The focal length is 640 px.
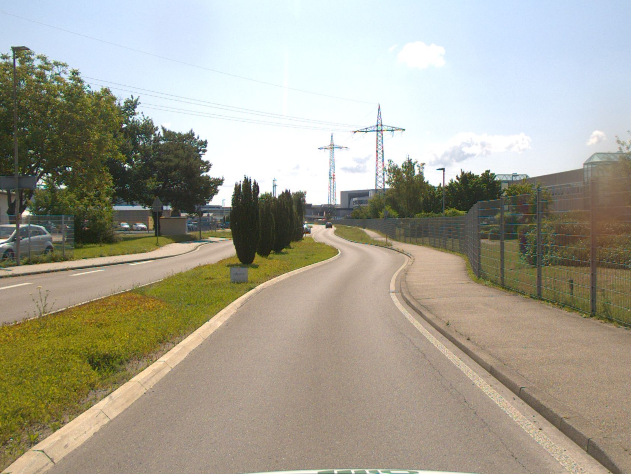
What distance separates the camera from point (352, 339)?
8944mm

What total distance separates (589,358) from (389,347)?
2510 mm

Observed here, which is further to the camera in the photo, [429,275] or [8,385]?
[429,275]

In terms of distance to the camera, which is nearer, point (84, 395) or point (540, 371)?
point (84, 395)

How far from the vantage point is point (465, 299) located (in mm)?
12761

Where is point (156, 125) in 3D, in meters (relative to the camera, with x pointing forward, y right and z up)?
(60.70, -15.03, 10.03)

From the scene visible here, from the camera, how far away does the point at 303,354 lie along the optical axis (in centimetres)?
791

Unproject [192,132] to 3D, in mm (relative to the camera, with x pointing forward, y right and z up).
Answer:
(66861, -12844, 10399)

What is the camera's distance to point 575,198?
1094 cm

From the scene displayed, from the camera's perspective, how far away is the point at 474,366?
7119 millimetres

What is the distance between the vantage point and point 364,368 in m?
7.09

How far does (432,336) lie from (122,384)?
4.63 m

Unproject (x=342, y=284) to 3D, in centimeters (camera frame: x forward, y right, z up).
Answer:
(1819, 77, -129)

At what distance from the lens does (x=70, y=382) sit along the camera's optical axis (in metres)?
5.93

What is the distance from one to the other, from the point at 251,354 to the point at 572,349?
382 cm

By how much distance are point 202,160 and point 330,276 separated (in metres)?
47.5

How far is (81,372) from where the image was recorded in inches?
252

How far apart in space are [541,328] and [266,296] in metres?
7.36

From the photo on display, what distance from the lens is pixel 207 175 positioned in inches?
2463

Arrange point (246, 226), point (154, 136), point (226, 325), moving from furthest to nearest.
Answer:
point (154, 136) → point (246, 226) → point (226, 325)

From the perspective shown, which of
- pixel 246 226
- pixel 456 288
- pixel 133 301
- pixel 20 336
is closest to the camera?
pixel 20 336

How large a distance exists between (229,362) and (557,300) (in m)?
6.93

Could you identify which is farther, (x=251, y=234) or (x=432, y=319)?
(x=251, y=234)
